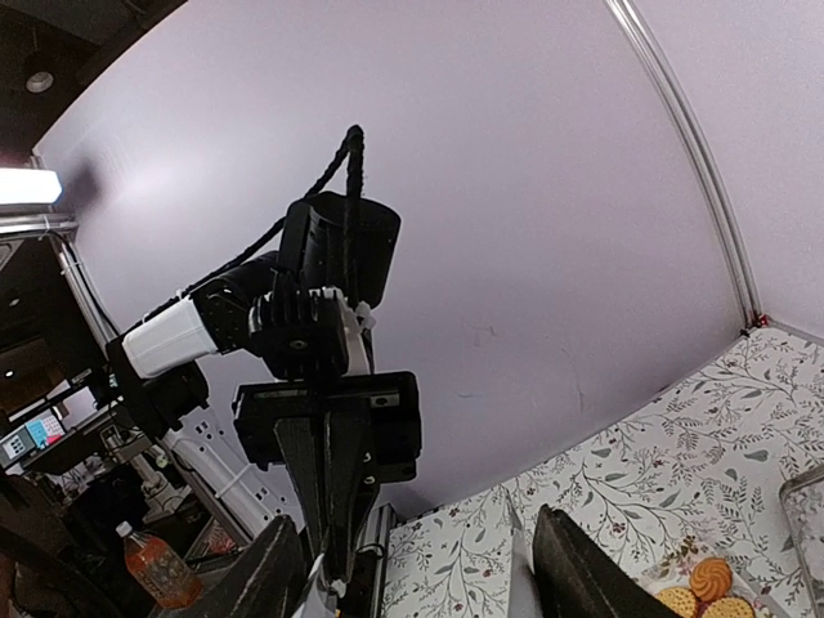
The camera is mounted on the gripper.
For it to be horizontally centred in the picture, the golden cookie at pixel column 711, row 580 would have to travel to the left.
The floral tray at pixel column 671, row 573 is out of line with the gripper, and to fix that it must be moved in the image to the left.
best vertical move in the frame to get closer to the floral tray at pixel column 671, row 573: down
